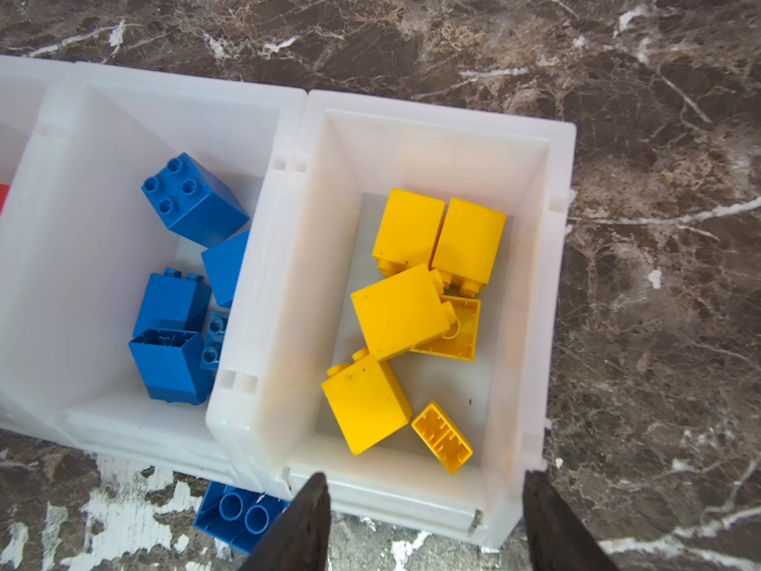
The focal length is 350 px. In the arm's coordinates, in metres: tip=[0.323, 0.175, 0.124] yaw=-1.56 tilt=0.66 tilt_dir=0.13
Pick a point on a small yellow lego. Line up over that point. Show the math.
Small yellow lego: pixel (435, 427)
Where the gripper would land: (435, 431)
Gap right in the image ~ 0.000 m
Gap up in the image ~ 0.002 m
Image right, in the arm's axes = (cos(yaw), sin(yaw)) = (cos(-1.56), sin(-1.56)) = (0.011, -1.000)
Image up, in the arm's axes = (-sin(yaw), cos(yaw)) = (1.000, 0.011)
Move = gap right * image right + gap up * image up = 0.000 * (0.011, -1.000) + 0.002 * (1.000, 0.011) = (0.002, 0.000) m
New position = tip + move = (0.323, 0.175) + (0.002, 0.000) = (0.325, 0.175) m
Length of the move = sqrt(0.002**2 + 0.000**2) = 0.002 m
Lined up before moving (within 0.02 m)? 0.002 < 0.02, so yes
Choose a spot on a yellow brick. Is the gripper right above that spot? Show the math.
Yellow brick: pixel (466, 250)
Where the gripper would land: (435, 431)
Gap right in the image ~ 0.018 m
Gap up in the image ~ 0.089 m
Image right, in the arm's axes = (cos(yaw), sin(yaw)) = (cos(-1.56), sin(-1.56)) = (0.011, -1.000)
Image up, in the arm's axes = (-sin(yaw), cos(yaw)) = (1.000, 0.011)
Move = gap right * image right + gap up * image up = 0.018 * (0.011, -1.000) + 0.089 * (1.000, 0.011) = (0.089, -0.017) m
New position = tip + move = (0.323, 0.175) + (0.089, -0.017) = (0.412, 0.158) m
Length of the move = sqrt(0.089**2 + (-0.017)**2) = 0.091 m
Lined up (within 0.02 m)? 0.091 >= 0.02, so no
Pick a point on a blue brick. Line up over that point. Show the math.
Blue brick: pixel (165, 350)
Where the gripper would land: (435, 431)
Gap right in the image ~ -0.145 m
Gap up in the image ~ 0.040 m
Image right, in the arm's axes = (cos(yaw), sin(yaw)) = (cos(-1.56), sin(-1.56)) = (0.011, -1.000)
Image up, in the arm's axes = (-sin(yaw), cos(yaw)) = (1.000, 0.011)
Move = gap right * image right + gap up * image up = -0.145 * (0.011, -1.000) + 0.040 * (1.000, 0.011) = (0.038, 0.145) m
New position = tip + move = (0.323, 0.175) + (0.038, 0.145) = (0.361, 0.320) m
Length of the move = sqrt(0.038**2 + 0.145**2) = 0.150 m
Lined up before moving (within 0.02 m)? 0.150 >= 0.02, so no
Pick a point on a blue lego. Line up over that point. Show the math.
Blue lego: pixel (196, 205)
Where the gripper would land: (435, 431)
Gap right in the image ~ -0.132 m
Gap up in the image ~ 0.114 m
Image right, in the arm's axes = (cos(yaw), sin(yaw)) = (cos(-1.56), sin(-1.56)) = (0.011, -1.000)
Image up, in the arm's axes = (-sin(yaw), cos(yaw)) = (1.000, 0.011)
Move = gap right * image right + gap up * image up = -0.132 * (0.011, -1.000) + 0.114 * (1.000, 0.011) = (0.113, 0.133) m
New position = tip + move = (0.323, 0.175) + (0.113, 0.133) = (0.436, 0.308) m
Length of the move = sqrt(0.113**2 + 0.133**2) = 0.175 m
Lined up before moving (within 0.02 m)? 0.175 >= 0.02, so no
